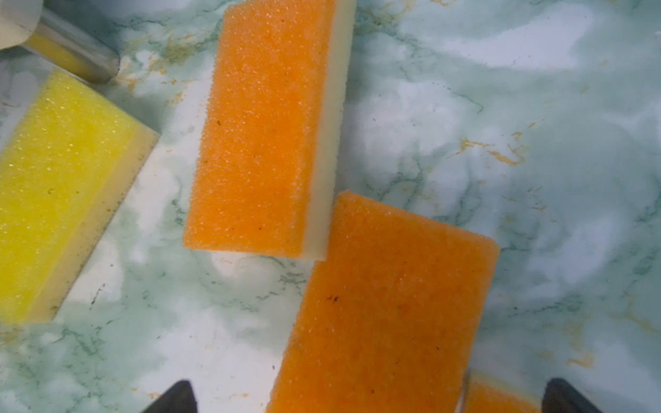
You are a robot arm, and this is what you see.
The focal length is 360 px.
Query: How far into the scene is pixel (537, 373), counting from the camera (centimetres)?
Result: From the viewpoint of this photo, pixel (537, 373) is 13.3 centimetres away.
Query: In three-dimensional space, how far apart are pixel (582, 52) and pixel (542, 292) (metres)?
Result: Pixel (582, 52) and pixel (542, 292) sit about 0.100 metres from each other.
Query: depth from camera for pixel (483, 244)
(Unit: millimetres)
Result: Looking through the camera, pixel (483, 244) is about 127 millimetres away.
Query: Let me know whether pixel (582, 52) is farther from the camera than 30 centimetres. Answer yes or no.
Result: no
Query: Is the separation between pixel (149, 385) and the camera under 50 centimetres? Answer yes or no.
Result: yes
